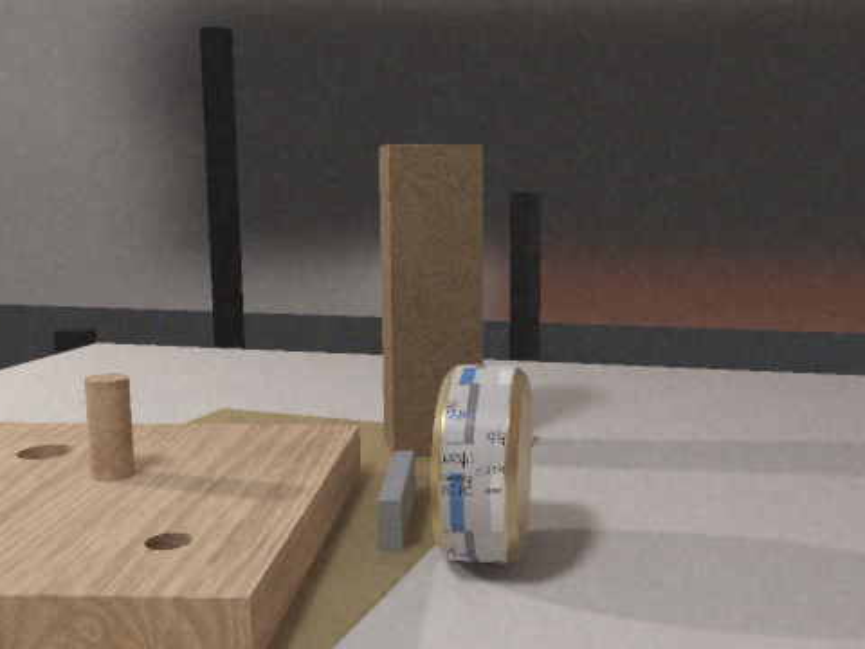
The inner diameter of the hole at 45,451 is 2.6 cm.
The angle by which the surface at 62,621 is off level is 90 deg.
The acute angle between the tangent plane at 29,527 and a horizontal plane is 0 deg.
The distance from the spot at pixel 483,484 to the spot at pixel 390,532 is 6.9 cm.
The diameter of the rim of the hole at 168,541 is 1.8 cm.
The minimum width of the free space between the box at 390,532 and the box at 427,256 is 6.4 cm.
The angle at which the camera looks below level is 9 deg.
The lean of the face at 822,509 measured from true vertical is 90 deg.
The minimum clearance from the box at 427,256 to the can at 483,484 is 10.1 cm.
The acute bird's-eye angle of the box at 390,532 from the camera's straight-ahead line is 4 deg.
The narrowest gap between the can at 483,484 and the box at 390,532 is 1.9 cm.
